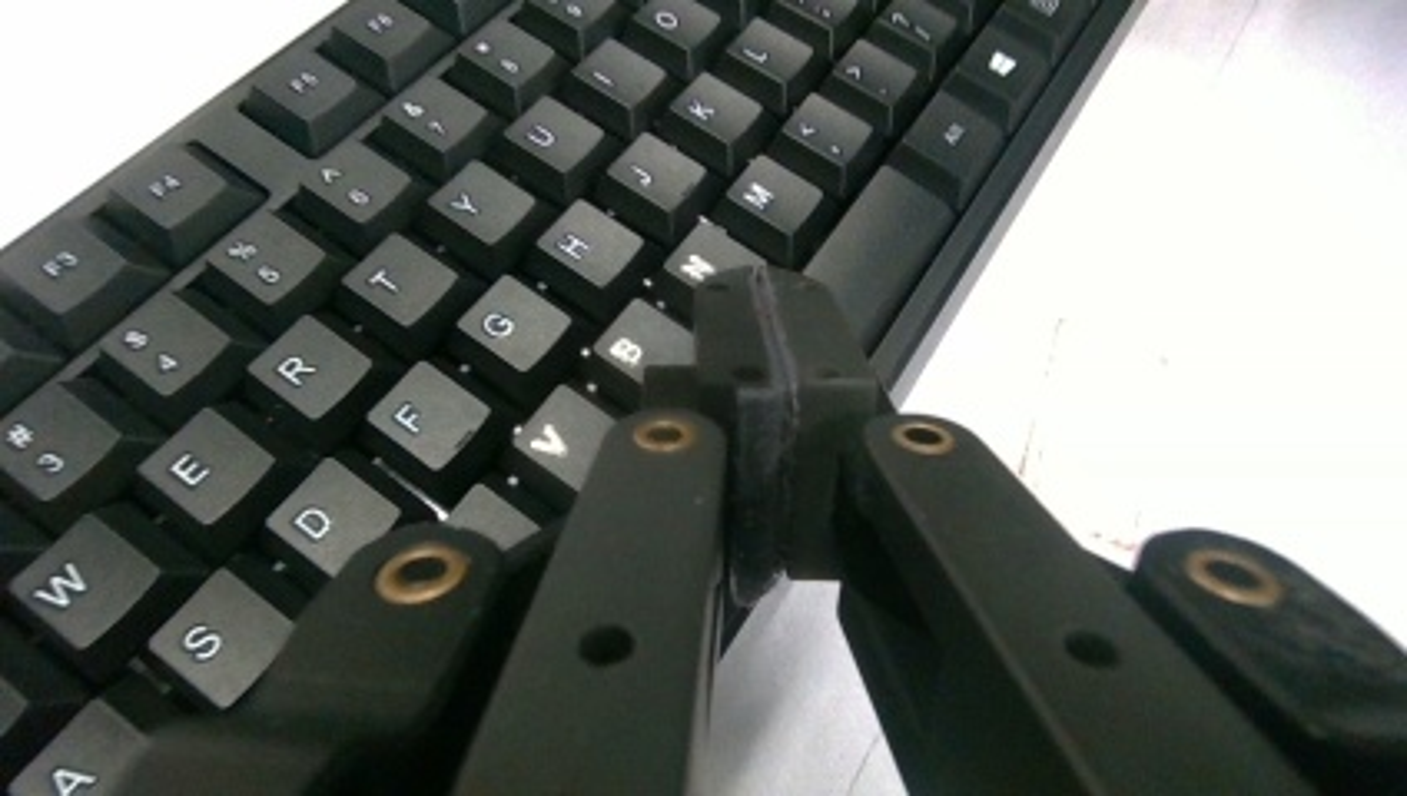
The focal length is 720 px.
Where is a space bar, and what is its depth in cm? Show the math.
Pixel: (871, 257)
Opposite edges: (835, 229), (915, 283)
Size in pixels = sqrt((915 - 835)^2 + (283 - 229)^2) = 97 px
True size: about 1.7 cm
Distance = focal length * true size / size in pixels = 720 * 1.7 / 97 = 12.6 cm
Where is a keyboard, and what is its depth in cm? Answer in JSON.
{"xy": [343, 313], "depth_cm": 11.5}
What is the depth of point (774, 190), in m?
0.13
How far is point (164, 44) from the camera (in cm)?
15.5
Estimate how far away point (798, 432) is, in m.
0.08
